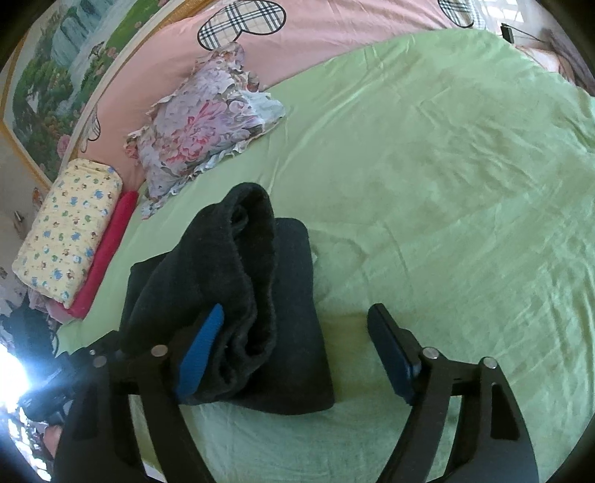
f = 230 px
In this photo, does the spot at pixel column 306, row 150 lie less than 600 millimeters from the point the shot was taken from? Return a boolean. true
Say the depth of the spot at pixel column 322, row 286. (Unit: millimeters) about 149 millimeters
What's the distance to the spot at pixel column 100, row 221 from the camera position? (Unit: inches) about 21.5 inches
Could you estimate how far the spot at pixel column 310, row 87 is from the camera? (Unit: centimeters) about 39.4 centimeters
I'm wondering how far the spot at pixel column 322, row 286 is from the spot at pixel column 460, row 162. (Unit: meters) about 0.149 meters
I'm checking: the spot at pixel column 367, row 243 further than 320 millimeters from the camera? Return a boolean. false
